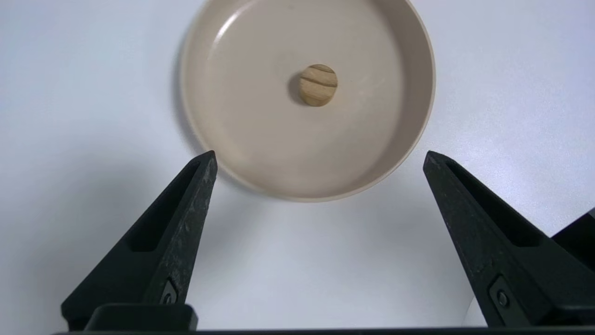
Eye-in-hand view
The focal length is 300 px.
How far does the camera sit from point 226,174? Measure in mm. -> About 277 millimetres
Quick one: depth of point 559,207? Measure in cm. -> About 27.2 centimetres
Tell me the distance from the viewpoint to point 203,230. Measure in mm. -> About 274 millimetres
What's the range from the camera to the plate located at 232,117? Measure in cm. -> About 27.6 centimetres
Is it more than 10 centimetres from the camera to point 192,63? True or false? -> True
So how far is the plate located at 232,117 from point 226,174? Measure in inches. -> About 2.1 inches
